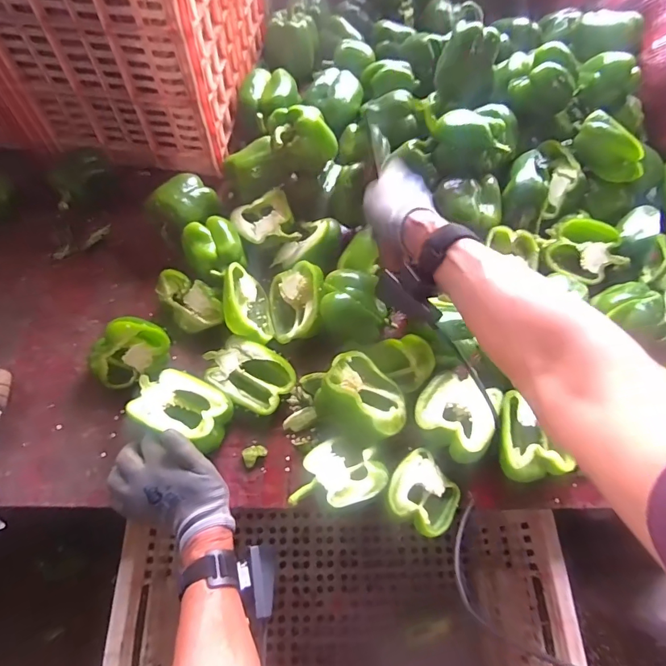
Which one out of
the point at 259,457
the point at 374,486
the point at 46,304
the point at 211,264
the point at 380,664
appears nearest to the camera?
the point at 374,486

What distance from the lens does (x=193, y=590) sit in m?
0.384

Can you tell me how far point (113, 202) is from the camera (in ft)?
2.322

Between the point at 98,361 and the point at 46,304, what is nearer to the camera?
the point at 98,361

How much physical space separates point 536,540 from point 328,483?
0.313 m

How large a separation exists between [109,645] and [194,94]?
69.4cm

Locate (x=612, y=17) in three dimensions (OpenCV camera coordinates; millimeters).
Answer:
(470, -526, 777)

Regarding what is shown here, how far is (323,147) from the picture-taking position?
24.60 inches

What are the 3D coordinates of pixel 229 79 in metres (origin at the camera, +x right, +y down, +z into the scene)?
(-0.165, -0.399, 0.721)

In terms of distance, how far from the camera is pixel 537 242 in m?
0.652

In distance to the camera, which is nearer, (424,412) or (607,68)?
(424,412)

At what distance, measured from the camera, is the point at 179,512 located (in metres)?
0.444

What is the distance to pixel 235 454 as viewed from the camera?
1.677ft

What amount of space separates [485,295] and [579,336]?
3.34 inches

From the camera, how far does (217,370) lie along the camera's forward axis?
53.5 centimetres

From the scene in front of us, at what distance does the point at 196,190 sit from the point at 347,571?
2.329 feet

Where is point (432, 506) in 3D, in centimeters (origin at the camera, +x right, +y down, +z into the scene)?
(11.3, 20.0, 48.2)

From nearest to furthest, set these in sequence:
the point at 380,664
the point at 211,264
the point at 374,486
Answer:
the point at 374,486 < the point at 211,264 < the point at 380,664

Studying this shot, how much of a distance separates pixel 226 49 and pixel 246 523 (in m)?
0.812

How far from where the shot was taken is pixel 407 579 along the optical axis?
77.9 cm

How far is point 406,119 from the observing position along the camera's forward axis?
0.751m

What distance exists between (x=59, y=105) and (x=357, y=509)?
85.2 centimetres

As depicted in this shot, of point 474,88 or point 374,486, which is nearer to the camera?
point 374,486
